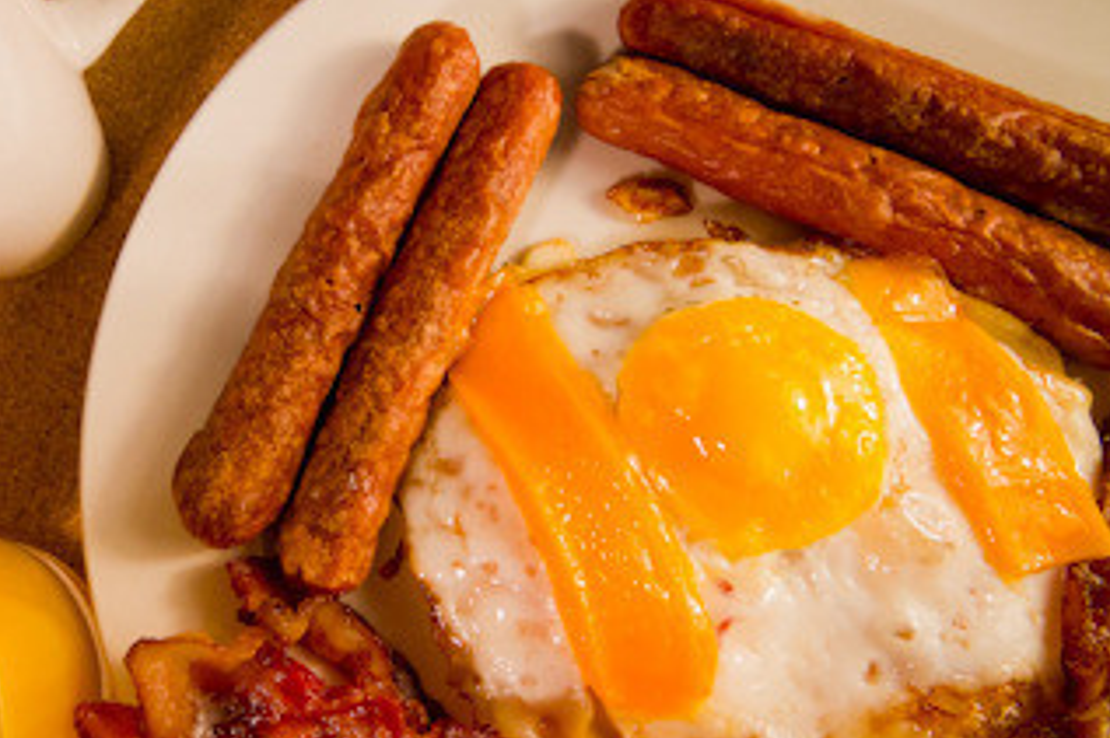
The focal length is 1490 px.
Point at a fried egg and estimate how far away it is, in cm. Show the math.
Position in the image: (758, 522)
Opposite edges: (407, 487), (1094, 550)
Apparent size = √((1094 - 407)² + (550 - 487)²) = 690 px
Real size ≈ 11.5 cm
Depth = focal length · real size / apparent size = 1490 · 11.5 / 690 = 24.8 cm
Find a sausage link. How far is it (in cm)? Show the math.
Position in the image: (414, 330)
Opposite edges: (302, 582), (533, 71)
Apparent size = √((533 - 302)² + (582 - 71)²) = 561 px
Real size ≈ 9.3 cm
Depth = focal length · real size / apparent size = 1490 · 9.3 / 561 = 24.7 cm
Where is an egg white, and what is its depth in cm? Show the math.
Position in the image: (786, 620)
Opposite edges: (421, 445), (1052, 683)
Apparent size = √((1052 - 421)² + (683 - 445)²) = 674 px
Real size ≈ 11.2 cm
Depth = focal length · real size / apparent size = 1490 · 11.2 / 674 = 24.8 cm
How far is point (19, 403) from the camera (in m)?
0.284
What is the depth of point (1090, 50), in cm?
26.4
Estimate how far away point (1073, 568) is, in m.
0.249
